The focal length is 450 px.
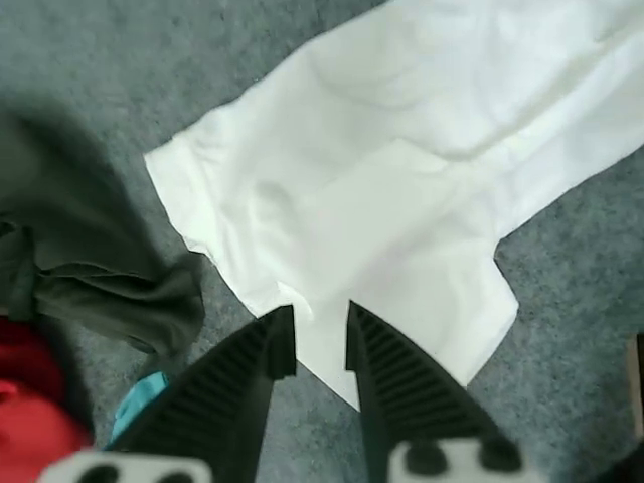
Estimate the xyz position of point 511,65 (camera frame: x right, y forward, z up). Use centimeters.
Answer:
(11.1, 26.4, 10.2)

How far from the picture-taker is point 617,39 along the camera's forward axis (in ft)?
0.851

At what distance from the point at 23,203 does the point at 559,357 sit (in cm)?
30.2

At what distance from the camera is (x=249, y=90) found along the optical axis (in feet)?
0.873

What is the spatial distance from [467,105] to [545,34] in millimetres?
59

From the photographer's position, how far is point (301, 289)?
0.265 metres

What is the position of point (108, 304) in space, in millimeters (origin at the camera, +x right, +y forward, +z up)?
(-112, 240, -33)

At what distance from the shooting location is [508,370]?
0.866 ft

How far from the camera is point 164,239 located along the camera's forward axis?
27.8 centimetres

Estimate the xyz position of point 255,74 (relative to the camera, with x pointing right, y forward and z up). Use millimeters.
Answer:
(-39, 275, 101)

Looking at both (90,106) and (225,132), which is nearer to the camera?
(225,132)

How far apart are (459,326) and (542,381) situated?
2.23 inches

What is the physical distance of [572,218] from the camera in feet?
0.857

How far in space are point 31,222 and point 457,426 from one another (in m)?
0.224

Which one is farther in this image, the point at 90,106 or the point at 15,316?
the point at 90,106

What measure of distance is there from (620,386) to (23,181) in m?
0.344

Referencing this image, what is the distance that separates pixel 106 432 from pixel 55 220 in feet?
0.443

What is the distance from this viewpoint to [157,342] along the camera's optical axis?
247 millimetres

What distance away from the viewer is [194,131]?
252mm

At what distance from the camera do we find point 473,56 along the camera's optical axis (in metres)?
0.265
